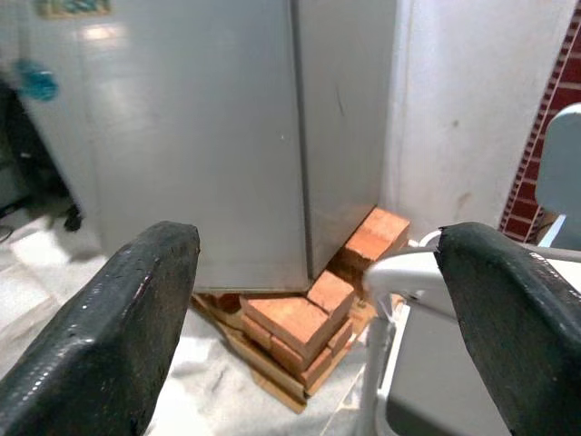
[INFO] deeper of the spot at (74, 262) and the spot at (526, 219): spot at (74, 262)
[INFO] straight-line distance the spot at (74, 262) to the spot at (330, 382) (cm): 99.0
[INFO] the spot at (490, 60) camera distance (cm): 71.0
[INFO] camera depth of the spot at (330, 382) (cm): 85.8
